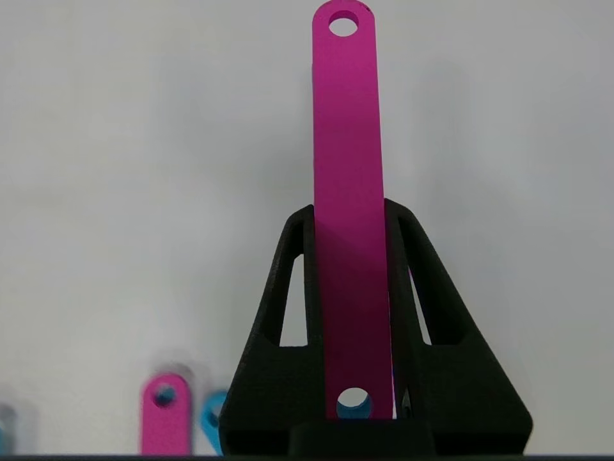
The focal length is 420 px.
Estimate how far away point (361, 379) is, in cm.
11.8
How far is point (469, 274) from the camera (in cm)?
21.1
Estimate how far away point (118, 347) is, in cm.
18.9
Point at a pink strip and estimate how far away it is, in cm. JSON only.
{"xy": [351, 235], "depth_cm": 12.3}
